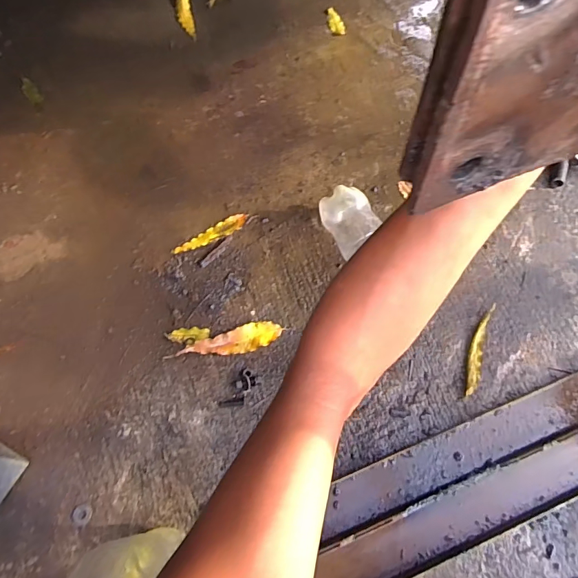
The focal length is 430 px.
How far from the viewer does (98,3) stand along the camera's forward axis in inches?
45.02

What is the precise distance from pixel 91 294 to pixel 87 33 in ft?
2.567

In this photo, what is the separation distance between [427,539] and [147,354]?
0.525m

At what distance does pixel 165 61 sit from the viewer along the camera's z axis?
1.038 meters

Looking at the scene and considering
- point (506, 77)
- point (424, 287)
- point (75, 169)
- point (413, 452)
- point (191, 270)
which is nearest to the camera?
point (506, 77)

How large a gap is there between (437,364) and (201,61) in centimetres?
90.0

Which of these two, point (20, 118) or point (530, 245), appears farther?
point (20, 118)

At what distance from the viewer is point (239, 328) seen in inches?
29.68

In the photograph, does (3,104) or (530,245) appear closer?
(530,245)

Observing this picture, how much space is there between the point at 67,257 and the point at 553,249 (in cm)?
93.7

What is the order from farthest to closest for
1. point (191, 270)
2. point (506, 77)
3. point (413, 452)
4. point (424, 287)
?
1. point (191, 270)
2. point (413, 452)
3. point (424, 287)
4. point (506, 77)

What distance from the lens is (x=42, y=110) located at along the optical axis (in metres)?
1.044

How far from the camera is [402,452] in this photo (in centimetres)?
66.2

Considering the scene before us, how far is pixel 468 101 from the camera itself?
5.71 inches

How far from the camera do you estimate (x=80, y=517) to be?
634 millimetres

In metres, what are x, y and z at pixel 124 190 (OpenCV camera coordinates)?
(-0.351, -0.209, 0.906)

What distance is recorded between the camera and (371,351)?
30.1 cm

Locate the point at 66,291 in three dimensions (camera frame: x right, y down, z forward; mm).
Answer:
(-411, 4, 786)

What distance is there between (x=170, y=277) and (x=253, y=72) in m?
0.577

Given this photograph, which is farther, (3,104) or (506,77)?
(3,104)

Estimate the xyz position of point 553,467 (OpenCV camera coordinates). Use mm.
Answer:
(397, 268, 639)

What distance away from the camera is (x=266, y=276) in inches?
31.56

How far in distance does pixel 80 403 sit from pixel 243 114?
0.696 m
